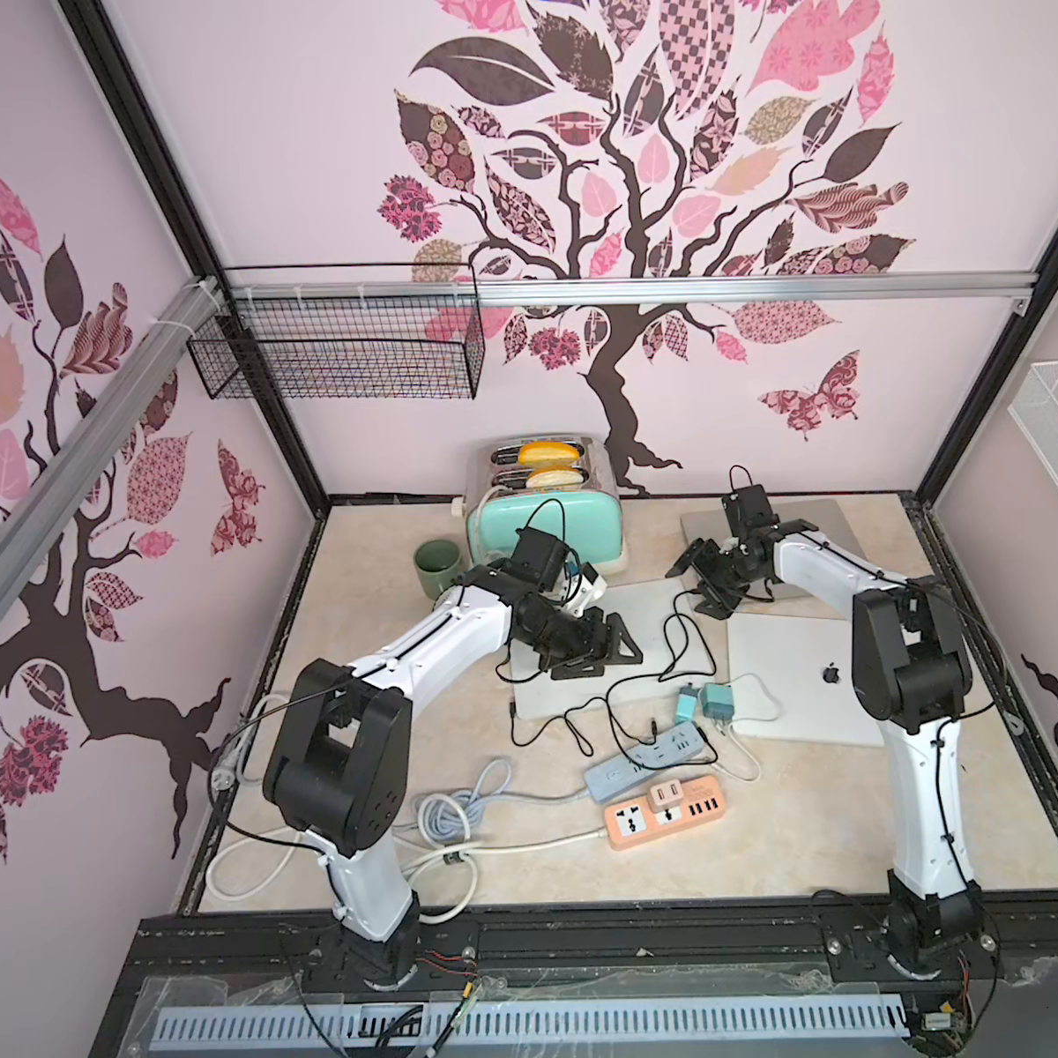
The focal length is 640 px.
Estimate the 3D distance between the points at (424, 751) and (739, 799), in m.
0.450
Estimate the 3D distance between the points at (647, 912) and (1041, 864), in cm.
51.2
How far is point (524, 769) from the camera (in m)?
0.904
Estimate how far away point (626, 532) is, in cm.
119.0
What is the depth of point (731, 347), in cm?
104.6
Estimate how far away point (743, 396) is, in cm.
111.1
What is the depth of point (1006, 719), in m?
0.949
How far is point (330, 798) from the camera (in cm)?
48.0
